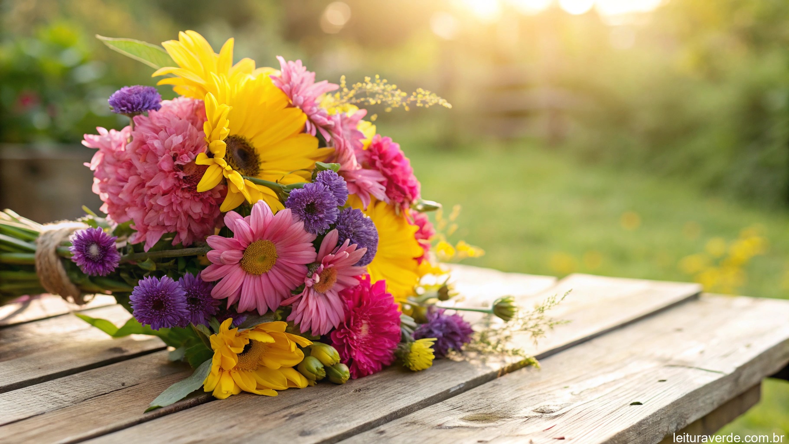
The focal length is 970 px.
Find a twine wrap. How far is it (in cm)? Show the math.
Position in the image: (53, 262)
Endpoints: (52, 223), (61, 296)
Apparent size = sqrt((61 - 52)^2 + (296 - 223)^2) = 74 px
Actual size ≈ 5.6 cm
Distance from the camera = focal length * actual size / apparent size = 970 * 5.6 / 74 = 73.4 cm
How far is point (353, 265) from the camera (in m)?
0.649
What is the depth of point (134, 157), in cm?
64.4
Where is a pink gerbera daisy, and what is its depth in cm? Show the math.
Position in the image: (259, 259)
Endpoints: (214, 297), (301, 222)
Apparent size = sqrt((301 - 214)^2 + (297 - 222)^2) = 115 px
Actual size ≈ 7.5 cm
Distance from the camera = focal length * actual size / apparent size = 970 * 7.5 / 115 = 63.3 cm
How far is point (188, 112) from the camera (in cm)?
66.3
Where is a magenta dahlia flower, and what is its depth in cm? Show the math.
Position in the image: (171, 176)
Endpoints: (169, 100), (174, 243)
Apparent size = sqrt((174 - 169)^2 + (243 - 100)^2) = 143 px
Actual size ≈ 9.5 cm
Distance from the camera = focal length * actual size / apparent size = 970 * 9.5 / 143 = 64.4 cm
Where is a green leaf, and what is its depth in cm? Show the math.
Position in the image: (128, 329)
Endpoints: (74, 314), (180, 344)
Apparent size = sqrt((180 - 74)^2 + (344 - 314)^2) = 110 px
Actual size ≈ 8.0 cm
Distance from the camera = focal length * actual size / apparent size = 970 * 8.0 / 110 = 70.5 cm
